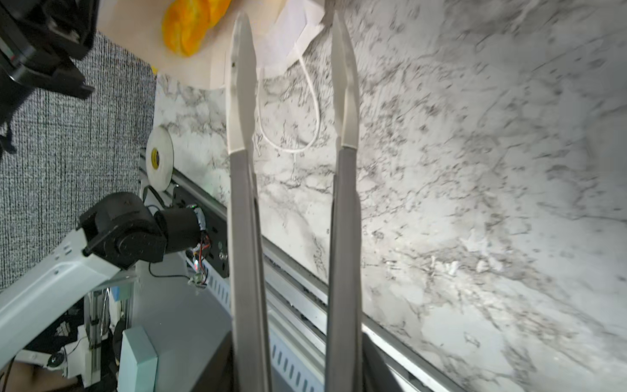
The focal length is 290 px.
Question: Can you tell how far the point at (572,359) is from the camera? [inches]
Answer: Around 7.1 inches.

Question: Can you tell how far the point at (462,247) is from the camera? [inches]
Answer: Around 8.4 inches.

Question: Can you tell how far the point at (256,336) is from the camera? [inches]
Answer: Around 3.0 inches.

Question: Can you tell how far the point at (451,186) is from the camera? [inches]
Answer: Around 8.5 inches.

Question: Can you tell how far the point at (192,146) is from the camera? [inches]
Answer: Around 18.9 inches.

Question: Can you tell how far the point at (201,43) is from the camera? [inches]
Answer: Around 12.7 inches.

